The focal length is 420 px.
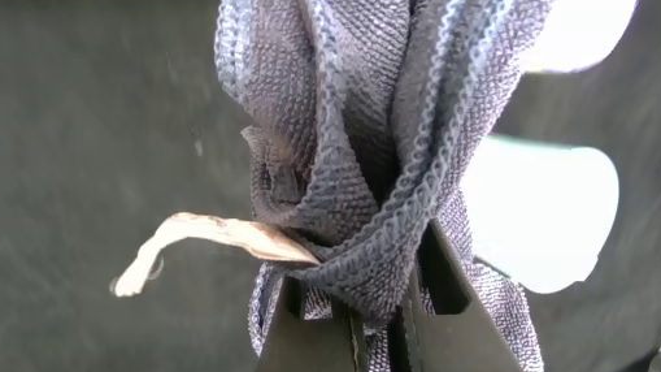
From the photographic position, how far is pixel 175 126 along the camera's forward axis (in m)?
0.217

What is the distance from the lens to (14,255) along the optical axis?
0.195 meters

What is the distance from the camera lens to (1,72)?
18.0 centimetres

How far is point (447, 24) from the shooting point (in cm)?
7.8

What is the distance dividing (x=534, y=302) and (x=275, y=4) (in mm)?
399

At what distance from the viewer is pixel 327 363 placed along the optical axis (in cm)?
7.1

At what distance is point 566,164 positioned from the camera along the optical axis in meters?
0.225

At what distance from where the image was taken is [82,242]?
0.208 metres

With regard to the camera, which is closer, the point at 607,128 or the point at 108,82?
the point at 108,82

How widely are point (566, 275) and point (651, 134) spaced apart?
0.880 ft

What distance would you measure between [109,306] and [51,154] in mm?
84

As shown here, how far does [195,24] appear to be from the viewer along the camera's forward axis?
21.0 cm

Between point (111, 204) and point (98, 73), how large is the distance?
0.210 feet

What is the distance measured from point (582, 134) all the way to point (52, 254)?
0.395 meters

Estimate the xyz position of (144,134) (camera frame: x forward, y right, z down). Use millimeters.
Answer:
(211, -94, -26)

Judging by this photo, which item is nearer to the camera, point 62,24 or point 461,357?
point 461,357

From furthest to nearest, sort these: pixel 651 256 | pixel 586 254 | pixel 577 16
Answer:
pixel 651 256
pixel 586 254
pixel 577 16

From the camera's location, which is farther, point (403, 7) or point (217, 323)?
point (217, 323)

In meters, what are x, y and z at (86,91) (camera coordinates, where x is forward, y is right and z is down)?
(0.195, -0.115, -0.044)

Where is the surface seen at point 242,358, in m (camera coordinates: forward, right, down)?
(0.261, -0.056, 0.109)

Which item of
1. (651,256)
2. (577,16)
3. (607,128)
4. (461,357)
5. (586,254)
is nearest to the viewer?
(461,357)

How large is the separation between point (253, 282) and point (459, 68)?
207mm

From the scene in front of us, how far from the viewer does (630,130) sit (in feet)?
1.286
